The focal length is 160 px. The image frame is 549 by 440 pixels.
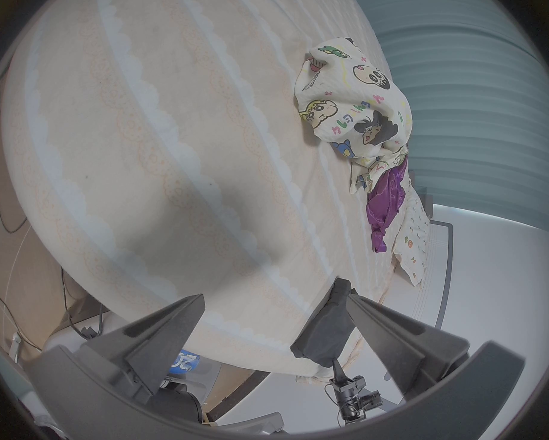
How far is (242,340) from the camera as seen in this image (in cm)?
15.6

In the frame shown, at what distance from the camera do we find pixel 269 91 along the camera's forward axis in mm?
132

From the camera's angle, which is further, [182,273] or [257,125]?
[257,125]

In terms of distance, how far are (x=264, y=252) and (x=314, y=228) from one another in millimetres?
86

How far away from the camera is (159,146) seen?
0.276 feet

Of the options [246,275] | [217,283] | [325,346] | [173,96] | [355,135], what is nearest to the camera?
[173,96]

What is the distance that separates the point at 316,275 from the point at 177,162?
9.31 inches

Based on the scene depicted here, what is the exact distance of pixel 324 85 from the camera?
0.124 metres

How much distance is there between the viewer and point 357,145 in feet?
0.589

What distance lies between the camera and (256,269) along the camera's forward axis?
0.512 feet

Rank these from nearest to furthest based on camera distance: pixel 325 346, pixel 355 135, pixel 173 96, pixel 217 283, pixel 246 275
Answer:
pixel 173 96, pixel 217 283, pixel 246 275, pixel 355 135, pixel 325 346

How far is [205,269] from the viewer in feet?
0.389

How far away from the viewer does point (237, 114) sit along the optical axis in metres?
0.117

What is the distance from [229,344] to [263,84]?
0.285 m

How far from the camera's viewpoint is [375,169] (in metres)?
0.217

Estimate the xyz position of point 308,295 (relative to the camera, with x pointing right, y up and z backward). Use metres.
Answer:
(0.056, -0.123, -0.234)

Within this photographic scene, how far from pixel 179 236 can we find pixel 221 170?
0.199 ft

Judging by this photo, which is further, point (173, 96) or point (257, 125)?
point (257, 125)

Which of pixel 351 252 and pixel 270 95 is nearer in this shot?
pixel 270 95

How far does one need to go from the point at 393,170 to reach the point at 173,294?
0.471 metres

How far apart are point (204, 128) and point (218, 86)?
41 mm

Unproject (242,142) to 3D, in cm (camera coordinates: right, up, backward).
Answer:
(-2.8, 6.7, -12.5)

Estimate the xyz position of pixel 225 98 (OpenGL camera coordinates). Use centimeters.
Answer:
(-4.1, 10.2, -10.7)
